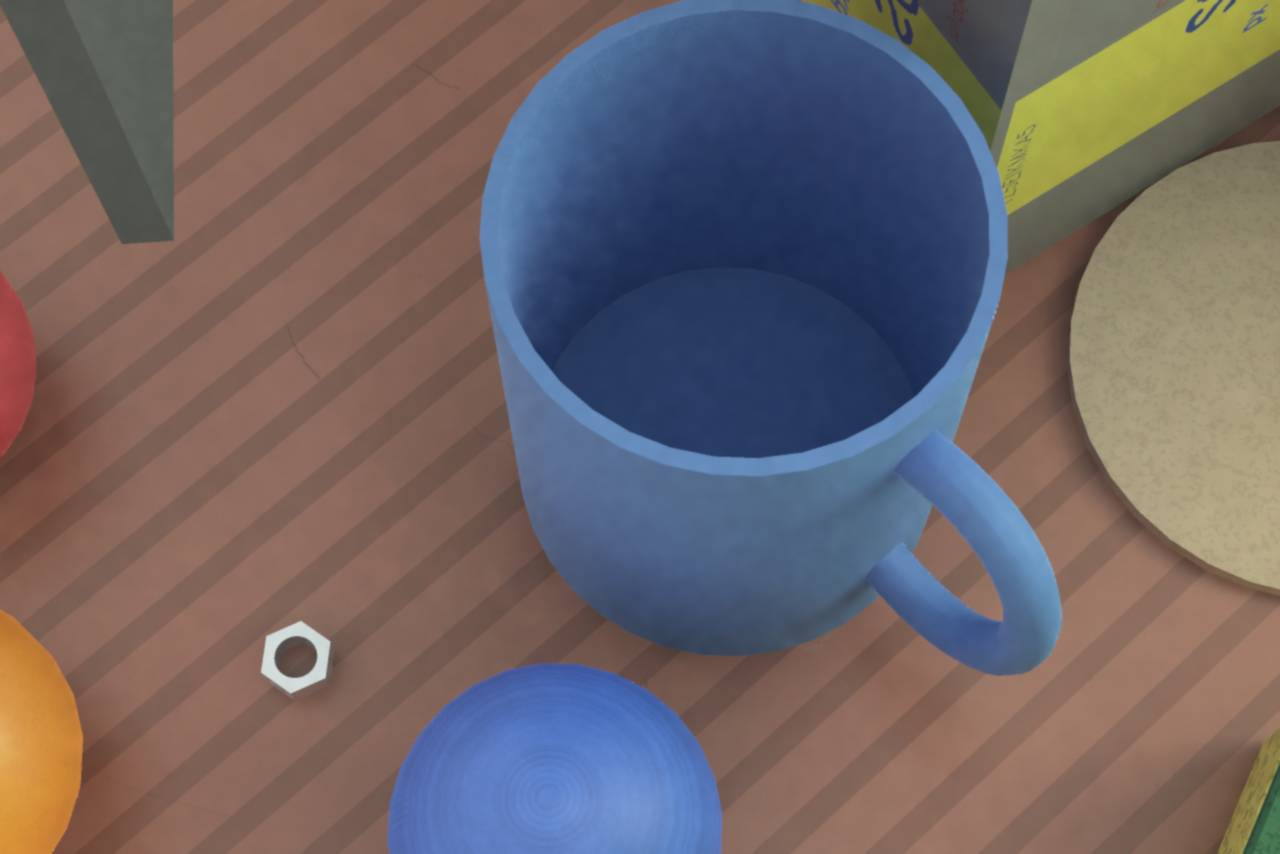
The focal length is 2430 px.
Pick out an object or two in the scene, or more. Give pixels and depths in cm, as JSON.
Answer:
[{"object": "nut", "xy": [290, 640], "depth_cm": 48.5}]

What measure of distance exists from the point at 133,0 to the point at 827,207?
164mm

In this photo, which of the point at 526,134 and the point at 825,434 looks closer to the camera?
the point at 526,134

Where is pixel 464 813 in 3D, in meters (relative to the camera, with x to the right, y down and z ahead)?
(-0.030, 0.067, 0.419)

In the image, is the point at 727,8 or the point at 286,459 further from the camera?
the point at 286,459

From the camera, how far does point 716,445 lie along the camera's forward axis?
49.8 cm

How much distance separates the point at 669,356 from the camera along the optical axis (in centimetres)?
50.5

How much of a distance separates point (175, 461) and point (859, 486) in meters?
0.167

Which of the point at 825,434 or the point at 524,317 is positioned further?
the point at 825,434

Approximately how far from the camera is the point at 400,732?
483 millimetres

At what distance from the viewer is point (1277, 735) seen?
46.3 cm

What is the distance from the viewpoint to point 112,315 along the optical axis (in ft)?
1.687

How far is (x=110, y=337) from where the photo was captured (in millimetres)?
512

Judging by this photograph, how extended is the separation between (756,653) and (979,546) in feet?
0.320

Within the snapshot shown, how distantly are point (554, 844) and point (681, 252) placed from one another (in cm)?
14.1

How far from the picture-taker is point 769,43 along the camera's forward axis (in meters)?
0.421

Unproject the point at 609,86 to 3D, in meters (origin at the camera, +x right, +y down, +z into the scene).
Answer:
(-0.005, -0.059, 0.422)

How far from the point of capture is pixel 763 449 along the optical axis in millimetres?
498
